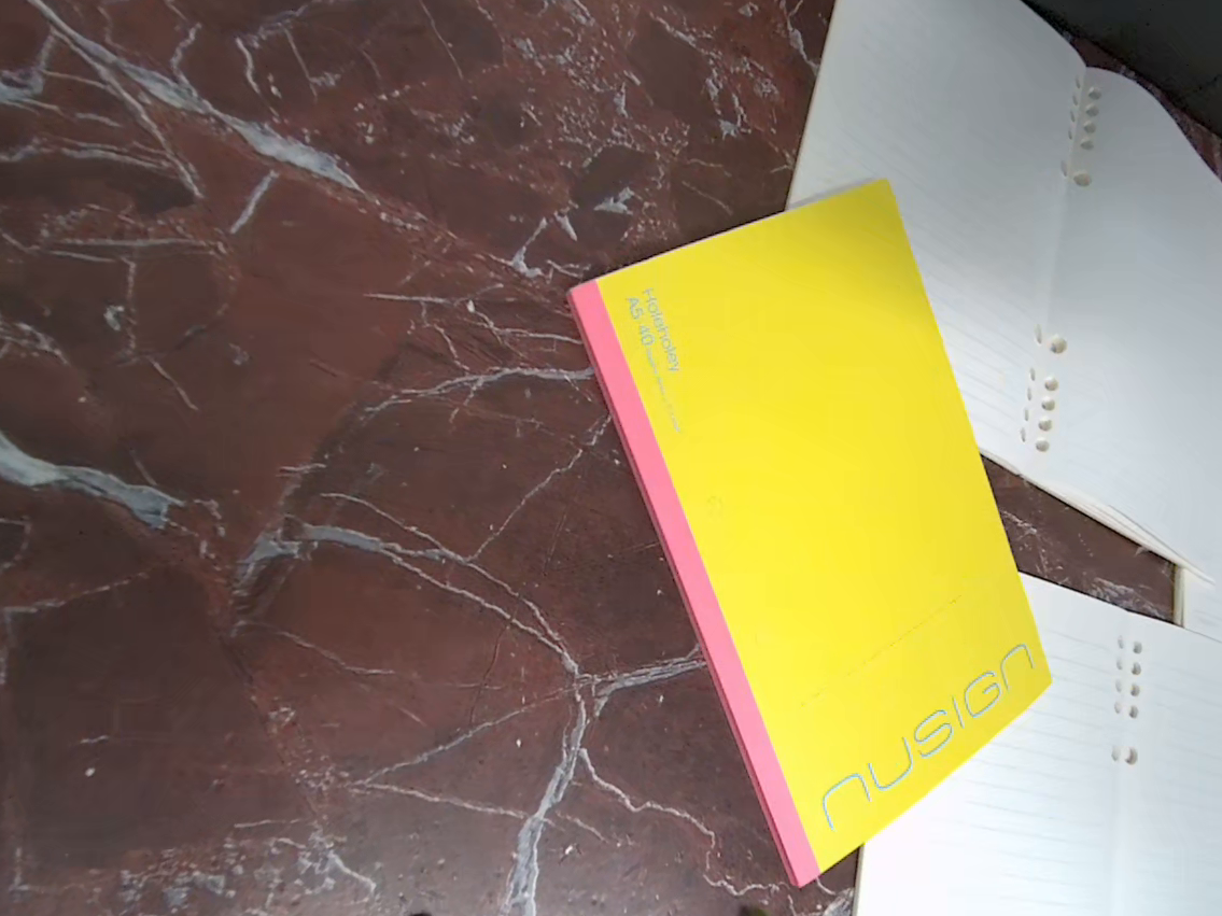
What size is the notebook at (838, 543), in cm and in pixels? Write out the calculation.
True span ≈ 21.6 cm
Edge pixels: (726, 232), (929, 792)
Span in the image = √((929 − 726)² + (792 − 232)²) = 596 px
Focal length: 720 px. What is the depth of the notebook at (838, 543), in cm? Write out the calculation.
Distance = focal length × true span ÷ span in the image = 720 × 21.6 ÷ 596 = 26.1 cm
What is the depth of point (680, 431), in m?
0.253
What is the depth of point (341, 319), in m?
0.213
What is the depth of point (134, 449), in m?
0.189
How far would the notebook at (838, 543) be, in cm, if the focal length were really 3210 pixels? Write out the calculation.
Distance = focal length × true span ÷ span in the image = 3210 × 21.6 ÷ 596 = 116.3 cm
